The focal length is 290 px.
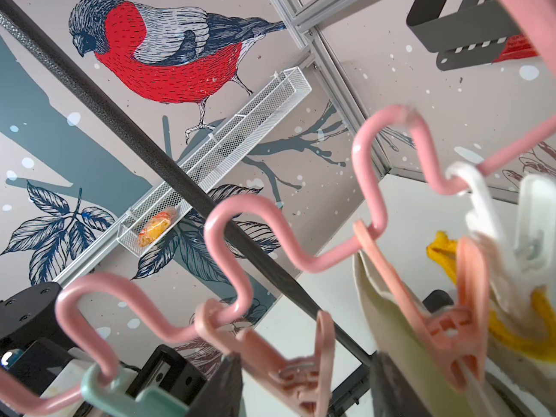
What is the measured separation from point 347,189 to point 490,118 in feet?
1.297

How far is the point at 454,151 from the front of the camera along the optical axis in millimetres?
574

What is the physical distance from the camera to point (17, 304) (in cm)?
25.5

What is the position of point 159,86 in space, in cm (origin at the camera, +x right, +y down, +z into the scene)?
(-23.2, -22.8, 59.2)

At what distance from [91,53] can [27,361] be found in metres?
0.537

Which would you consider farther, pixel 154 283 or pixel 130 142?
pixel 154 283

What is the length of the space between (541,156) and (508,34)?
345 mm

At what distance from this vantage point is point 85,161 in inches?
22.89

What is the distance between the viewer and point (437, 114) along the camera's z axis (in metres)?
0.550

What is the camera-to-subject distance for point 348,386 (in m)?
0.451

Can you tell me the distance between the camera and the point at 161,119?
1.995ft

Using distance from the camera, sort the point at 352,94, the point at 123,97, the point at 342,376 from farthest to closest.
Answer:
the point at 352,94 → the point at 123,97 → the point at 342,376

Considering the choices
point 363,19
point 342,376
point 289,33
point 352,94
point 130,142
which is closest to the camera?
point 130,142

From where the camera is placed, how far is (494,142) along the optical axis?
48.6 centimetres

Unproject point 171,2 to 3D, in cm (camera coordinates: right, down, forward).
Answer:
(-20.1, -36.9, 56.2)

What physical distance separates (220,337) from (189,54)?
2.016 ft

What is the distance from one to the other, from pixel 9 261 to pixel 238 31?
60.0cm

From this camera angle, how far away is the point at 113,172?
0.602 meters

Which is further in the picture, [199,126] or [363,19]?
[199,126]

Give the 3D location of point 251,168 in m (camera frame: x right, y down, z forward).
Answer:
(-0.059, -0.090, 0.698)

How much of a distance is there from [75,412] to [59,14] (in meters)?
0.598

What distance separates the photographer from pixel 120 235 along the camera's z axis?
0.595 m

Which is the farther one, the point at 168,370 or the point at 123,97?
the point at 123,97
